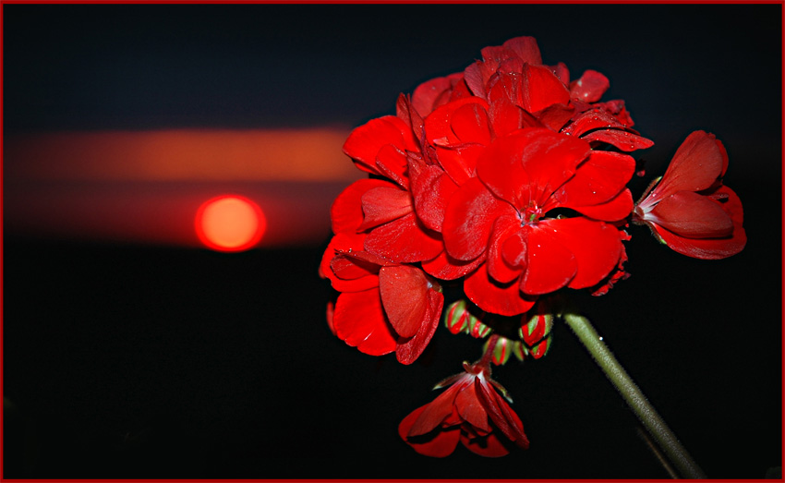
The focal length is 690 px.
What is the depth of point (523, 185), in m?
0.147
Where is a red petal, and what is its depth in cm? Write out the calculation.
Position in the image: (709, 243)
Opposite edges: (670, 247), (742, 226)
Apparent size = √((742 − 670)² + (247 − 226)²) = 75 px
True size ≈ 1.8 cm
Distance = focal length × true size ÷ apparent size = 690 × 1.8 ÷ 75 = 16.6 cm
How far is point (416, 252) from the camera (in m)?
0.152
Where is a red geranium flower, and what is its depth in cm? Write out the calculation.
Position in the image: (527, 223)
Opposite edges: (464, 280), (623, 154)
Apparent size = √((623 − 464)² + (280 − 154)²) = 203 px
True size ≈ 4.3 cm
Distance = focal length × true size ÷ apparent size = 690 × 4.3 ÷ 203 = 14.6 cm
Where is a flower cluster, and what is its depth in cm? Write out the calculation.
Position in the image: (501, 222)
Opposite edges: (338, 336), (704, 133)
Apparent size = √((704 − 338)² + (336 − 133)²) = 419 px
True size ≈ 9.4 cm
Distance = focal length × true size ÷ apparent size = 690 × 9.4 ÷ 419 = 15.5 cm
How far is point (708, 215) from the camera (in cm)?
15.5
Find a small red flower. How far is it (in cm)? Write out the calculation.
Position in the image: (695, 202)
Opposite edges: (690, 134), (700, 258)
Apparent size = √((700 − 690)² + (258 − 134)²) = 124 px
True size ≈ 3.0 cm
Distance = focal length × true size ÷ apparent size = 690 × 3.0 ÷ 124 = 16.7 cm
